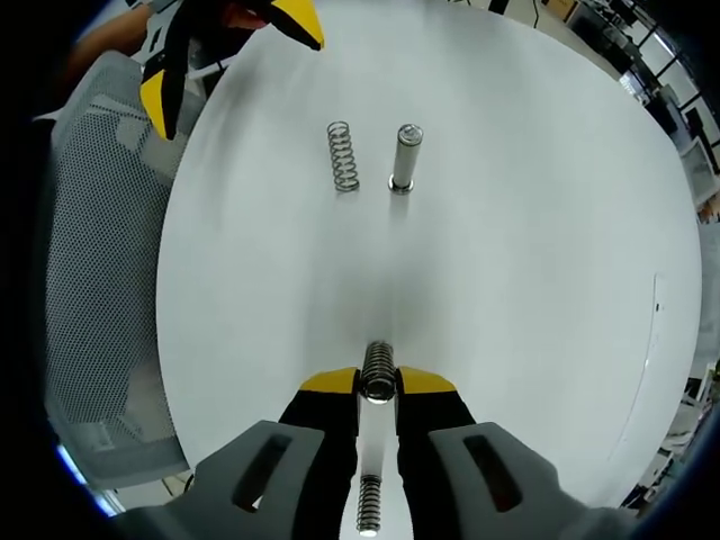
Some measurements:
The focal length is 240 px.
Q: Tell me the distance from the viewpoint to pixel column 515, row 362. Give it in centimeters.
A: Close to 13.4 cm.
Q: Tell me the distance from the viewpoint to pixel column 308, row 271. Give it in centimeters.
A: Close to 14.6 cm.
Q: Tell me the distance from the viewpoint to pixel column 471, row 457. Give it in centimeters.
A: Close to 4.3 cm.
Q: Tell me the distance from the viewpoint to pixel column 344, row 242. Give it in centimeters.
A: Close to 14.7 cm.
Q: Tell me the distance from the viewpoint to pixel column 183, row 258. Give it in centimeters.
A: Close to 15.2 cm.
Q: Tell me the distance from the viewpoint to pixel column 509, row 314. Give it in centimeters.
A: Close to 13.8 cm.
